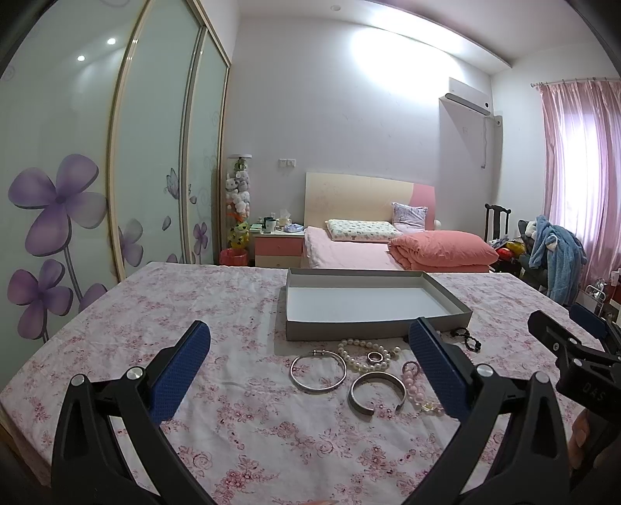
Between point column 176, row 303 and point column 413, row 143, the lens is nearest to point column 176, row 303.
In this image, the depth of point column 273, row 133 is roughly two hundred nineteen centimetres.
The distance of point column 306, row 159 from point column 413, row 143 is about one hundred twenty-four centimetres.
The distance between the lens and point column 137, row 228 is ninety-seven centimetres.
Checking point column 306, row 159 against point column 478, row 342, the one with less depth is point column 478, row 342.
Point column 176, row 171 is at a depth of one hundred thirty-four centimetres.
